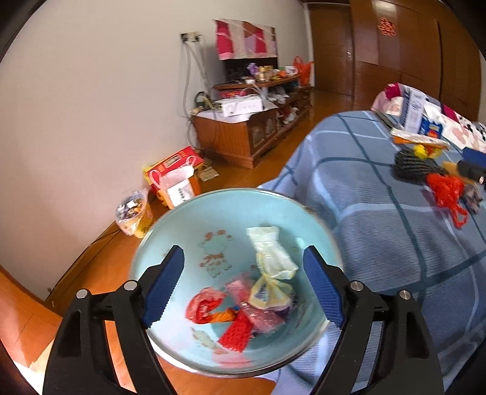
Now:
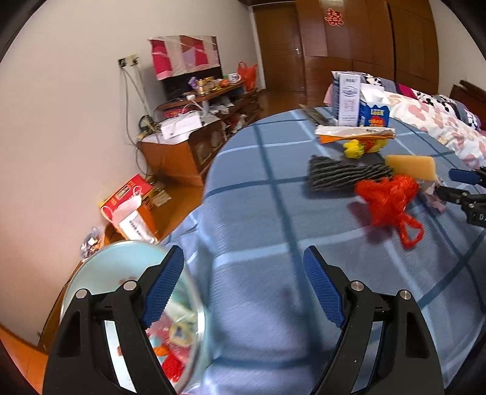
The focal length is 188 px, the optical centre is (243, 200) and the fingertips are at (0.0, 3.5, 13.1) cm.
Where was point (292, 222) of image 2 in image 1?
[392, 191]
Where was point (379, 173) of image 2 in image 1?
[441, 171]
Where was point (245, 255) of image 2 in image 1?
[371, 207]
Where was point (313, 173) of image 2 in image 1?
[402, 160]
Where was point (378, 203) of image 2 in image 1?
[444, 190]
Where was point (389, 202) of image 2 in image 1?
[450, 191]
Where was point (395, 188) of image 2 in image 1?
[453, 182]
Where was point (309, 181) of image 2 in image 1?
[395, 167]
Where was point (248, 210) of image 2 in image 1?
[361, 177]
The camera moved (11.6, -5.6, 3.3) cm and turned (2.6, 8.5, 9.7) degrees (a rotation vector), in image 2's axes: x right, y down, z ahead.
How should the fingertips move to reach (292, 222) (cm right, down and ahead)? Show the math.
In image 1: (392, 191)
Lens distortion: too large to triangulate
Depth by eye ~ 19.0 cm
Right of the camera ~ 5.1 cm
Down from the camera ~ 2.3 cm
Offset = (right, down, depth) - fingertips = (5.1, 2.3, 19.0) - (0.0, 3.5, 13.1) = (5.1, -1.2, 5.9) cm
Is that point where the fingertips would close? no
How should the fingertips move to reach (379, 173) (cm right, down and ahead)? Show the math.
In image 1: (441, 171)
Lens distortion: too large to triangulate
Depth by eye ~ 19.4 cm
Right of the camera ~ 17.5 cm
Down from the camera ~ -3.5 cm
Offset = (right, down, depth) - fingertips = (17.5, -3.5, 19.4) - (0.0, 3.5, 13.1) = (17.5, -7.0, 6.3) cm
Is that point where the fingertips would close? no
